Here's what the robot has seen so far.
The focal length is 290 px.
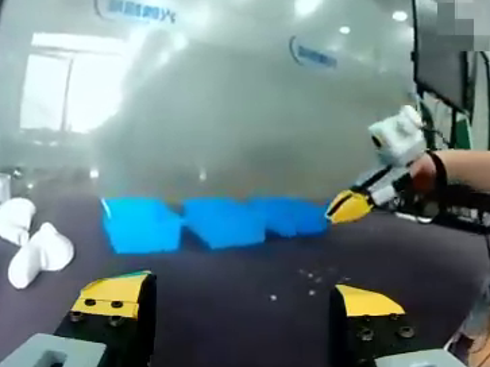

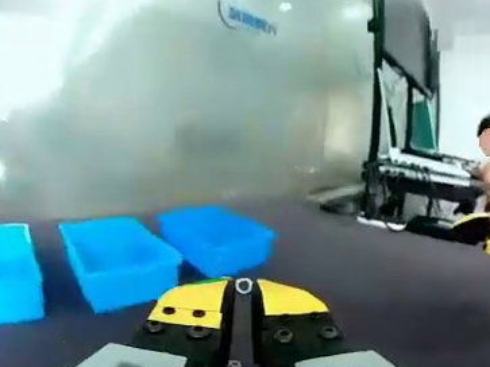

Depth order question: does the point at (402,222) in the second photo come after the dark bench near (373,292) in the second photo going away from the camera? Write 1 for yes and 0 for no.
1
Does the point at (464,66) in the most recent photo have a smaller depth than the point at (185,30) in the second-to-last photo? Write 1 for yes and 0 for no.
0
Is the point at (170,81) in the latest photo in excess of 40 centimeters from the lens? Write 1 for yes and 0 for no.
1
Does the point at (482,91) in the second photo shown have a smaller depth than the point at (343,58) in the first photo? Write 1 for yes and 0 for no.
0
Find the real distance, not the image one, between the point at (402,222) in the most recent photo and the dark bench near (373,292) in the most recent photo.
33.9 centimeters.
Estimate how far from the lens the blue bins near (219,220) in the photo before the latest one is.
48.1 centimeters.
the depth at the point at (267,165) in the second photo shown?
91.8 centimeters.
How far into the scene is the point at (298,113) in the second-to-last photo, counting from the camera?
96.4 centimeters.
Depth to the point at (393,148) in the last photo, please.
72.6 centimeters.
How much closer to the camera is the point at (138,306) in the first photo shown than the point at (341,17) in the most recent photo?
99.8 centimeters.
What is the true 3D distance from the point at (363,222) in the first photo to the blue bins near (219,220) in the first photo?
43.9 centimeters.
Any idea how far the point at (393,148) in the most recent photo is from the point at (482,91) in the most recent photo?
313.7 centimeters.
